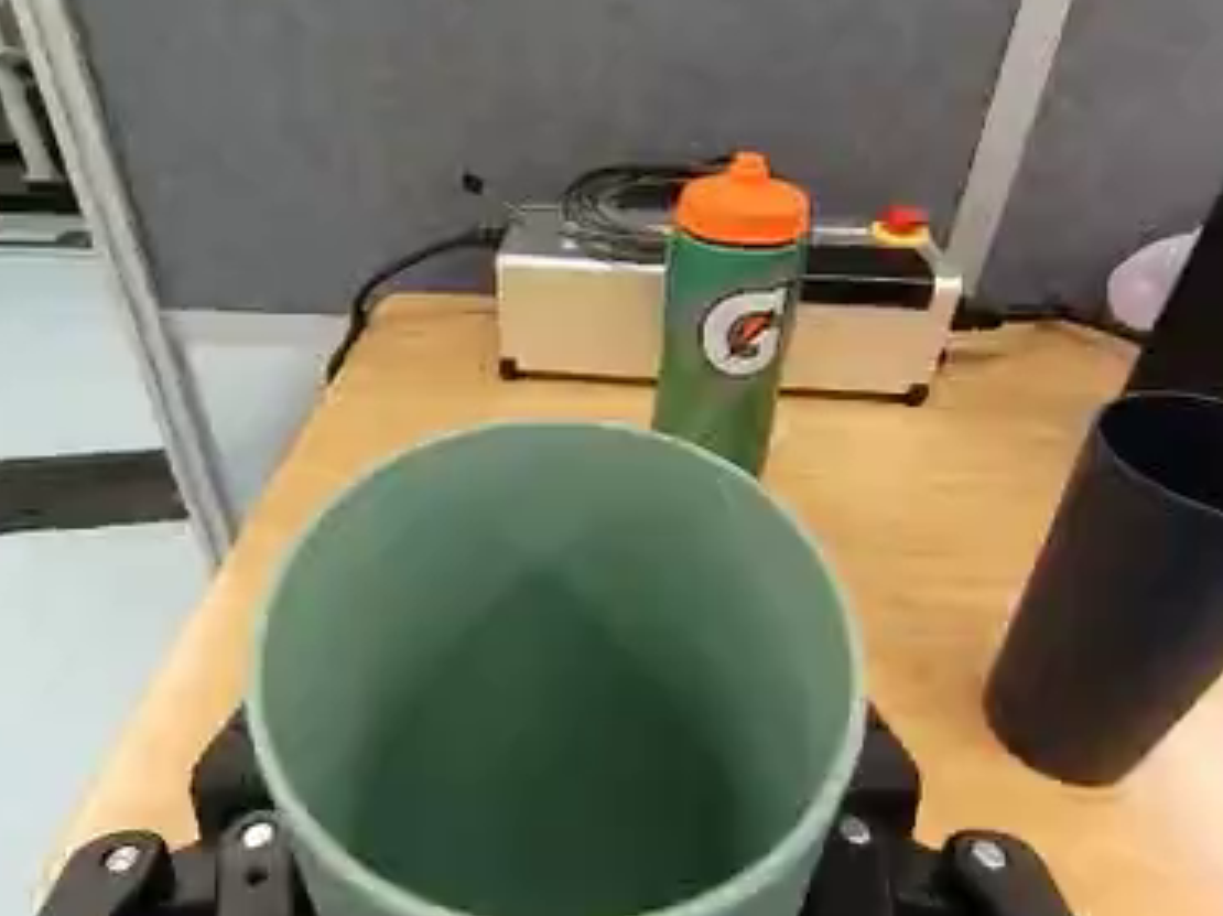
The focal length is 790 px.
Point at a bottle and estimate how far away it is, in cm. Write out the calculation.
Position in the image: (742, 223)
Opposite edges: (666, 297), (790, 320)
Apparent size = sqrt((790 - 666)^2 + (320 - 297)^2) = 126 px
True size: about 6.9 cm
Depth = focal length * true size / apparent size = 790 * 6.9 / 126 = 43.3 cm
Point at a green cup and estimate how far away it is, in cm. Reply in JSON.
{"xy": [556, 669], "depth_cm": 15.2}
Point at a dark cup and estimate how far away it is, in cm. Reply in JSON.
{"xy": [1145, 520], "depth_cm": 28.4}
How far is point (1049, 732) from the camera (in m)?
0.360
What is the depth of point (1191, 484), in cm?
33.9
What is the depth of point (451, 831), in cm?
16.7
